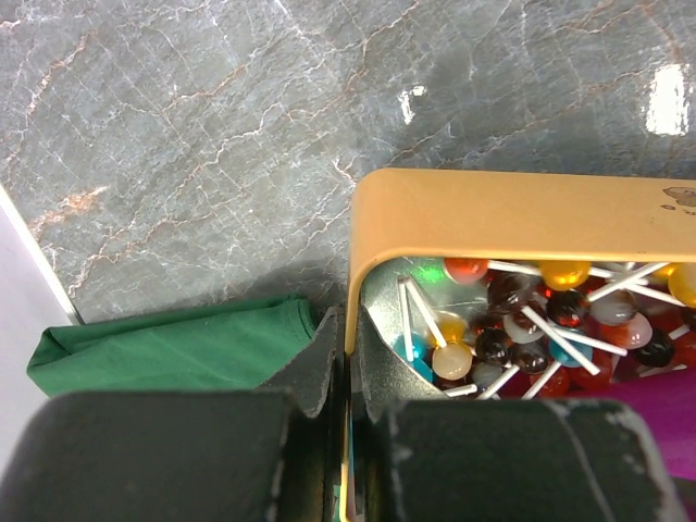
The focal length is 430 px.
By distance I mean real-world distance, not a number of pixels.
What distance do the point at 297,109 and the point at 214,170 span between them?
0.052 metres

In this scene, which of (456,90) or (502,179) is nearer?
(502,179)

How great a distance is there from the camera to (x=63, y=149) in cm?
21.6

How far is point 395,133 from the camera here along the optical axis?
0.562 ft

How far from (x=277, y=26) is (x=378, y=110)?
5.0cm

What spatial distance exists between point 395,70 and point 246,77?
6.2 cm

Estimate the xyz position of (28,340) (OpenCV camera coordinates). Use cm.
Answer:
(-22.8, 5.5, 29.6)

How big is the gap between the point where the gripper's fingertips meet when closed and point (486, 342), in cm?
6.1

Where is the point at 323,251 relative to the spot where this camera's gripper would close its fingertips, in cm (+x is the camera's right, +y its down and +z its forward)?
(-1.3, -2.4, 5.6)

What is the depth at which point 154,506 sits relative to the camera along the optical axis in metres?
0.029

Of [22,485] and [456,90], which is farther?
[456,90]

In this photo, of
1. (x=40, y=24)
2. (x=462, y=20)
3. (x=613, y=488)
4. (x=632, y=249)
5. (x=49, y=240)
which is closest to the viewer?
(x=613, y=488)

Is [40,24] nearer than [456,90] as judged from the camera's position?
No

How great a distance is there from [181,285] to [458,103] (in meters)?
0.173

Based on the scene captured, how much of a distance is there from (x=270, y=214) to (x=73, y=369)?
16.4 centimetres

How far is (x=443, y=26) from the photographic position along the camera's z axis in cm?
15.0

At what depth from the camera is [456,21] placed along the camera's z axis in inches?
5.84

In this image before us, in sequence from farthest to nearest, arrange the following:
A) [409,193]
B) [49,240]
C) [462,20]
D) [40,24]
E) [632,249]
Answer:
[49,240], [40,24], [462,20], [409,193], [632,249]

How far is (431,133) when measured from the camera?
0.551ft

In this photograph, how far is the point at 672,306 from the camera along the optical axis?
165 mm

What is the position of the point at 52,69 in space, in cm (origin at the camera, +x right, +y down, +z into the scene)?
(-14.1, -9.0, 19.7)

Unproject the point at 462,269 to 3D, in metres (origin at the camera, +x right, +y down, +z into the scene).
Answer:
(0.038, 0.002, 0.150)

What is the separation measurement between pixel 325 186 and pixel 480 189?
0.262ft

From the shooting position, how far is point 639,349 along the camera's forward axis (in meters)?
0.167

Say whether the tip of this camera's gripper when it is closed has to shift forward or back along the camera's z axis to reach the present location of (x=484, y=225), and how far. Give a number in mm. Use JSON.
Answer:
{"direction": "back", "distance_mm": 39}

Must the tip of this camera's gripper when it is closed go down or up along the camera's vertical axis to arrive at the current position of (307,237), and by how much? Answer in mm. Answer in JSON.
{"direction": "up", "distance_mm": 30}

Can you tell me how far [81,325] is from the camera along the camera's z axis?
10.94 inches
